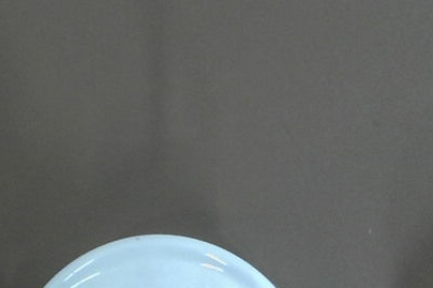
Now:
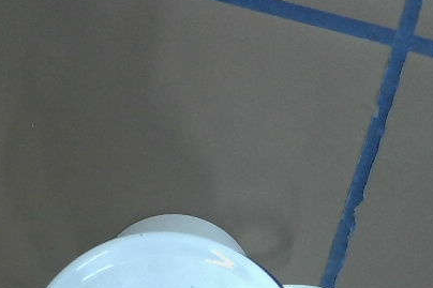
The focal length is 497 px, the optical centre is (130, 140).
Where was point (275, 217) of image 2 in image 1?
out of view
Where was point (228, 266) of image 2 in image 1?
moved
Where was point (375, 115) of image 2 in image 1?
out of view
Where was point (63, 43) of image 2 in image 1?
[395, 88]
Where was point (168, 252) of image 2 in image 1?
moved
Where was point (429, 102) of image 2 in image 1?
out of view
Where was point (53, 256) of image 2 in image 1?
out of view
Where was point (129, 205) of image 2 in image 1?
out of view
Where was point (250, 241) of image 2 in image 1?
out of view
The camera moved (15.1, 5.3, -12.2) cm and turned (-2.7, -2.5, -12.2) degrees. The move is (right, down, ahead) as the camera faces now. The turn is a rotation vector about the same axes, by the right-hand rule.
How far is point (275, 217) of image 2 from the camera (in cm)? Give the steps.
Same point in image 1: out of view, so can't triangulate
Estimated depth ≈ 29.7 cm
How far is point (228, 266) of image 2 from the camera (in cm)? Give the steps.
Same point in image 1: it moved, so can't triangulate
Estimated depth ≈ 17.9 cm
